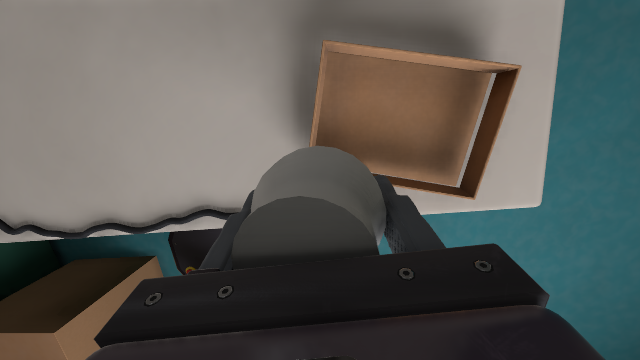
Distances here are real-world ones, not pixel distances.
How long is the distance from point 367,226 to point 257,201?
2.16 inches

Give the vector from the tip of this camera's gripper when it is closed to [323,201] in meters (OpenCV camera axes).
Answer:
(0.002, -0.004, -0.087)

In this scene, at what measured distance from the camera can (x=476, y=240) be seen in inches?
42.95

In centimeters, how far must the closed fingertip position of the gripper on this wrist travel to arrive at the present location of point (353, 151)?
15.3

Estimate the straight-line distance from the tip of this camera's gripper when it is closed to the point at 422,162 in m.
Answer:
0.18

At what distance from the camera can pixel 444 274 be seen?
0.215 ft

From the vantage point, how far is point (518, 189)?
296 mm

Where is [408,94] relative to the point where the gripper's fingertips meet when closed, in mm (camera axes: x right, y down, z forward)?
(101, -107, 115)

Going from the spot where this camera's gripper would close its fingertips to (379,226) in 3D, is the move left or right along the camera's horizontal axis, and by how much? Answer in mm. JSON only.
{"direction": "right", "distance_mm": 28}

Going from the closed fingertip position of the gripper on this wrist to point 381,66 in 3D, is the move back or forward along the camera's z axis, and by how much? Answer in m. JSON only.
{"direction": "forward", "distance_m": 0.110}

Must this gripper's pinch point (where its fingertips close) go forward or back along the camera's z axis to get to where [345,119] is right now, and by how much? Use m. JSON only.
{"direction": "forward", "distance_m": 0.130}

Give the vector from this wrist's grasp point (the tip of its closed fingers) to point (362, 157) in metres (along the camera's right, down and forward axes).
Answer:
(0.053, -0.038, 0.140)

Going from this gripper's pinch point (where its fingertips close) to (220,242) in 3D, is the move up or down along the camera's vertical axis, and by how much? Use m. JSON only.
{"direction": "down", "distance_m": 0.018}

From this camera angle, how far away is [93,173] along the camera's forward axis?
35.8 cm

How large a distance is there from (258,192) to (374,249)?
61 millimetres

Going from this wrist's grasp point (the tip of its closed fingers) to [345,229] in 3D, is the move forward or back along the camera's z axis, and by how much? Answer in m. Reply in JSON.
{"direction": "back", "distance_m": 0.085}

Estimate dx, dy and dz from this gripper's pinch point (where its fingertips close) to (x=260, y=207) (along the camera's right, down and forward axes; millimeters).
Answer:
(-19, -1, -84)

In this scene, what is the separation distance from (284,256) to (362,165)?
0.06 m

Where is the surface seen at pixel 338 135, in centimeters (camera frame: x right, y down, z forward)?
(2.3, -5.4, 30.0)

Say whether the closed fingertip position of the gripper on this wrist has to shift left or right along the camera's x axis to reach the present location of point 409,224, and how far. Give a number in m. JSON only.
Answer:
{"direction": "right", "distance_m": 0.039}
